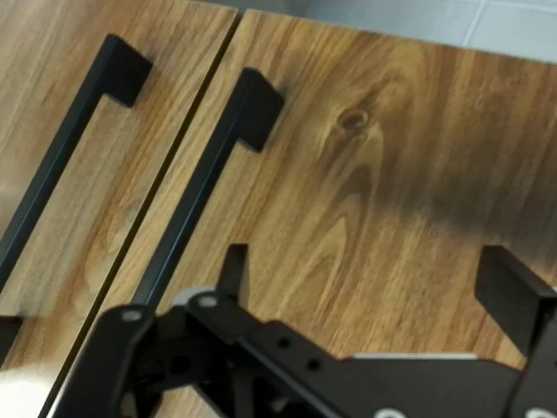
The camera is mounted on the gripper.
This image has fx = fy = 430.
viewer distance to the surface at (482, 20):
57.7 cm.
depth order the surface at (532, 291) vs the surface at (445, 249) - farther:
The surface at (445, 249).
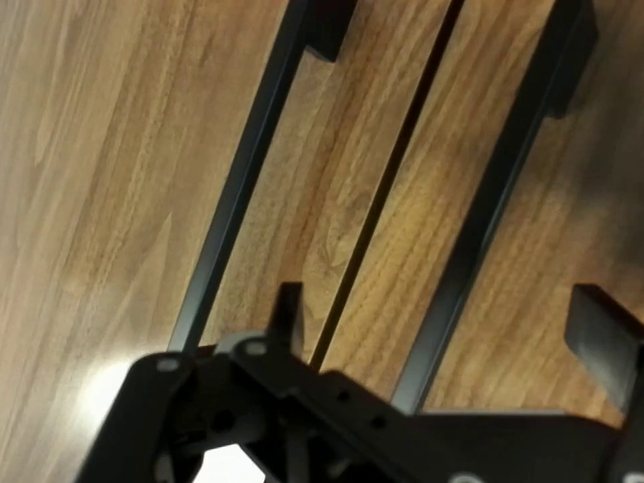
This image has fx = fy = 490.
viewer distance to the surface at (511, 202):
19.0 cm.
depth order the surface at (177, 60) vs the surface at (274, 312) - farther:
The surface at (177, 60).
